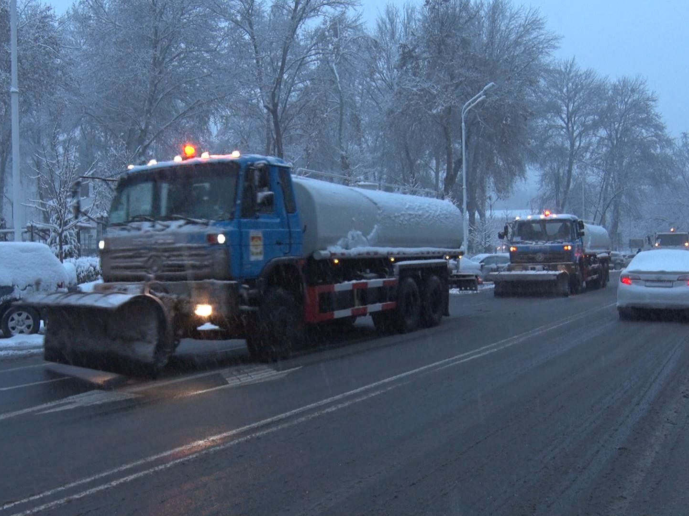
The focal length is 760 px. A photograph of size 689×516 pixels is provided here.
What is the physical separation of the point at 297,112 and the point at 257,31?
405 centimetres

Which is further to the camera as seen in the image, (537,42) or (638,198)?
(638,198)

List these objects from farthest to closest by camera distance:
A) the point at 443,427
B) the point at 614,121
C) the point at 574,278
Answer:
the point at 614,121 > the point at 574,278 > the point at 443,427

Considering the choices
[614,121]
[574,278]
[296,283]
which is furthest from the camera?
[614,121]

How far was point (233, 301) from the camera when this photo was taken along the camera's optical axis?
10.2 meters

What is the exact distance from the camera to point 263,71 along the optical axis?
31953mm

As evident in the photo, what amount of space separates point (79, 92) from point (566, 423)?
94.1 feet

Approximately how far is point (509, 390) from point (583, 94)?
54.9 metres

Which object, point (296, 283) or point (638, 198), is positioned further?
point (638, 198)

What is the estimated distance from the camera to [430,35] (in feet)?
124

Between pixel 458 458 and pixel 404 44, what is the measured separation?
34.2 metres

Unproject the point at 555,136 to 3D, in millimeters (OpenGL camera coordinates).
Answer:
(16542, 9561, -60775)

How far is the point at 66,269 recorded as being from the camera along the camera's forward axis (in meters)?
15.6

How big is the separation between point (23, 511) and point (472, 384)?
5.98 metres

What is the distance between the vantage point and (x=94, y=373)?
406 inches

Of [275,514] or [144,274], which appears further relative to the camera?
[144,274]

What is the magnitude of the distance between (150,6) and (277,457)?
91.4 ft

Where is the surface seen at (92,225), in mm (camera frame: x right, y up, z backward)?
(-10730, 1397, -31885)

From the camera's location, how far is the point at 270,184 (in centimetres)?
1122

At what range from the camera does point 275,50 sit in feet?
107

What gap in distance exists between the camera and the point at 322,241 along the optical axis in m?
12.5

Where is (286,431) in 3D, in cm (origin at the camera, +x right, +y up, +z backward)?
(-55, -164, -717)

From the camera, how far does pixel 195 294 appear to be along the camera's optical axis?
33.2ft
